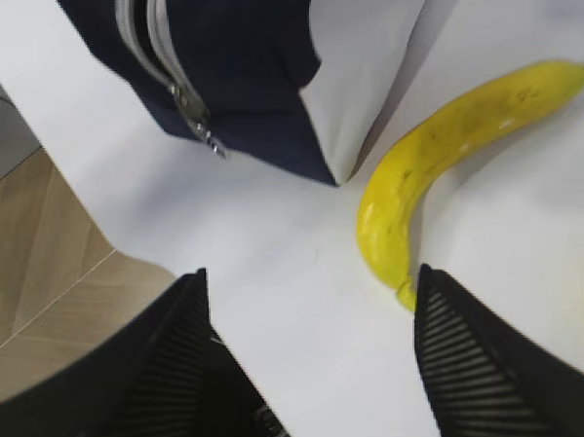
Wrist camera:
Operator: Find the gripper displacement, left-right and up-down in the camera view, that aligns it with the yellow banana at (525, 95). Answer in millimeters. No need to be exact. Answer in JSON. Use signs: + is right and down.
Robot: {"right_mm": 139, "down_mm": -7}
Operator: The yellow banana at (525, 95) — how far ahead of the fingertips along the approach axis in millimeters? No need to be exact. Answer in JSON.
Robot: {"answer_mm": 200}
